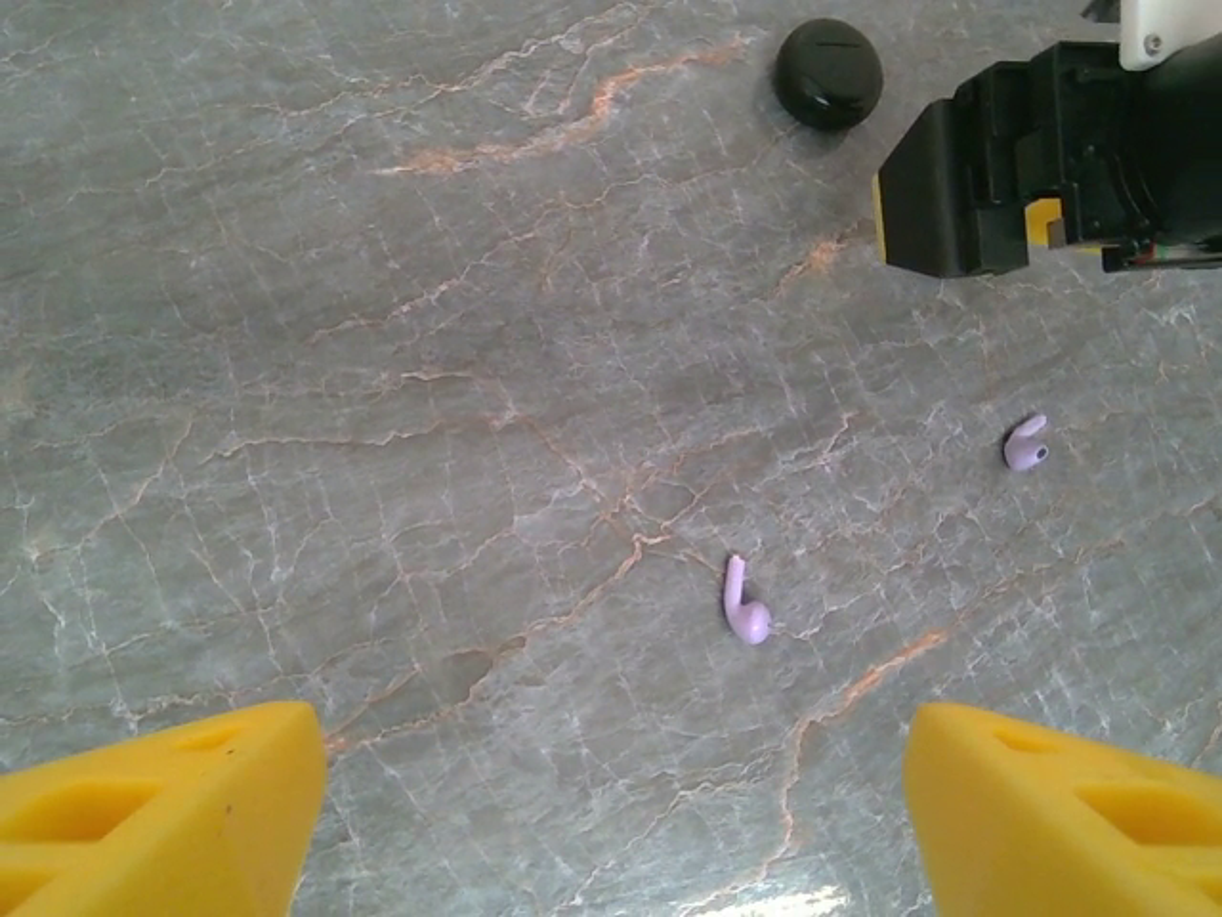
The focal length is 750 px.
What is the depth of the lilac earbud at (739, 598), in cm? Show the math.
True size: about 2.8 cm
Opposite edges: (726, 571), (760, 641)
Size in pixels = sqrt((760 - 726)^2 + (641 - 571)^2) = 78 px
Depth = focal length * true size / size in pixels = 750 * 2.8 / 78 = 26.9 cm
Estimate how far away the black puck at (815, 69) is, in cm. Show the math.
True size: about 4.8 cm
Opposite edges: (777, 57), (880, 92)
Size in pixels = sqrt((880 - 777)^2 + (92 - 57)^2) = 109 px
Depth = focal length * true size / size in pixels = 750 * 4.8 / 109 = 33.0 cm
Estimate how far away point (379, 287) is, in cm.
27.0
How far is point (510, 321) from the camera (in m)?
0.281
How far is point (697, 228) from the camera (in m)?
0.311
